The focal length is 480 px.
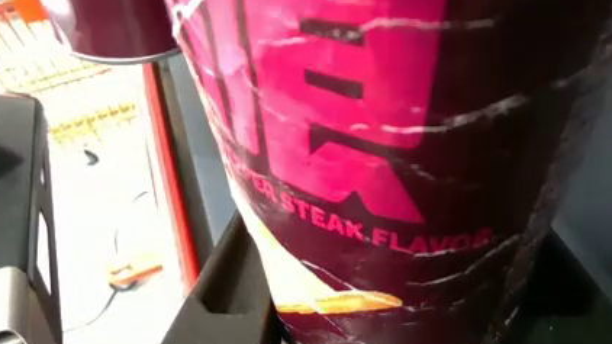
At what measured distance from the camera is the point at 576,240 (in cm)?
18.4

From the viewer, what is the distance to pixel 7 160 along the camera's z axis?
40.6cm

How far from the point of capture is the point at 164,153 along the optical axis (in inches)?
9.92

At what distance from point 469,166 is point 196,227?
19.1cm

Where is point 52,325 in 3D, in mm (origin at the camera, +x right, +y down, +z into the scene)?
(-178, 109, 350)

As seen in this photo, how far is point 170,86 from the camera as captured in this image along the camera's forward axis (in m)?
0.289

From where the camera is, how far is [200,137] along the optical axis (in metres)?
0.256

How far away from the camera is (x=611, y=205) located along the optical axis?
191 millimetres

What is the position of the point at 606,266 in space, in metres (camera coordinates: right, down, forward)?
(0.118, 0.037, 0.174)

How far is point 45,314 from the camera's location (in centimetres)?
34.2

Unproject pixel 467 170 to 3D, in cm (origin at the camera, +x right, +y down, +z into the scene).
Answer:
(1.8, 0.0, 5.1)

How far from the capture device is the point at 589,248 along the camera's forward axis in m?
0.180

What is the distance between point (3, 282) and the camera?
12.44 inches
